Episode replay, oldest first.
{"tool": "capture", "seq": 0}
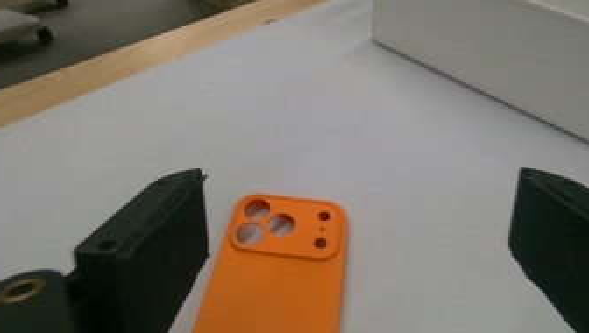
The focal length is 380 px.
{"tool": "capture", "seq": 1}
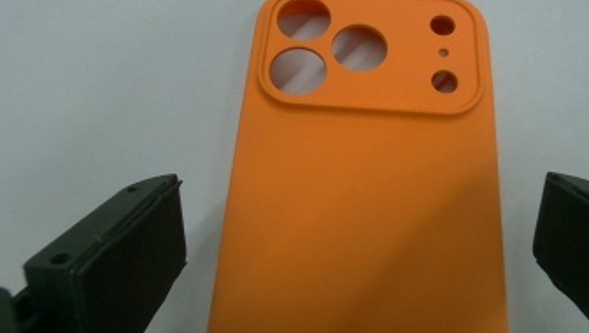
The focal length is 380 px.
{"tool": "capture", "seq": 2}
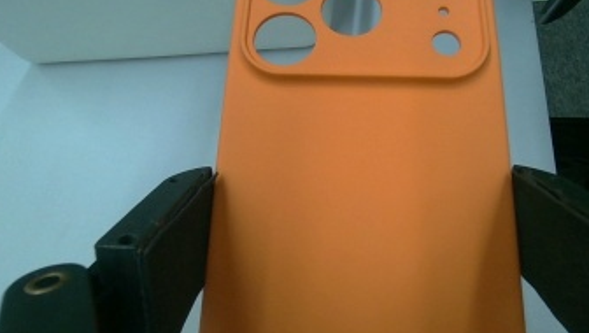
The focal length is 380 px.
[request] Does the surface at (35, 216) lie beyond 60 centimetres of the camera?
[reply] no
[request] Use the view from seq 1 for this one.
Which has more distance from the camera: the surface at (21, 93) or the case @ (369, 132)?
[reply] I think the surface at (21, 93).
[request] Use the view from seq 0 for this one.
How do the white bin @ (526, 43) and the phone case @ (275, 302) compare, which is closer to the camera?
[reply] Going with the phone case.
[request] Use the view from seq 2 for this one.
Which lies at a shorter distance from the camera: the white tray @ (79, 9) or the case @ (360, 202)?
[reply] The case, it seems.
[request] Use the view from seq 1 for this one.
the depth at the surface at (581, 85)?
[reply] Somewhere near 12.1 centimetres.
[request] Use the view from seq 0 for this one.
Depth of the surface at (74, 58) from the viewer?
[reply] 154.5 centimetres, roughly.
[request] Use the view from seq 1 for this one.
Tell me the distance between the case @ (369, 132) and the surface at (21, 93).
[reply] It's about 11.9 centimetres.
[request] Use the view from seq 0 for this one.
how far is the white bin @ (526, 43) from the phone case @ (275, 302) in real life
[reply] About 27.7 centimetres apart.
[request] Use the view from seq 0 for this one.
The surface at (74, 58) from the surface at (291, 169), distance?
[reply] 157.8 centimetres
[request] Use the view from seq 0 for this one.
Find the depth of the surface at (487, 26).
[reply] About 31.0 centimetres from the camera.
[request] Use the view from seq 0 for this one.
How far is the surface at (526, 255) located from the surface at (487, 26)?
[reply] That's roughly 28.4 centimetres.
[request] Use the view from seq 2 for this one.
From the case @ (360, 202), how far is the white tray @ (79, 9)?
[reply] Approximately 26.2 centimetres.
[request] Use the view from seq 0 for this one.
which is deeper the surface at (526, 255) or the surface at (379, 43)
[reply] It would be the surface at (379, 43).
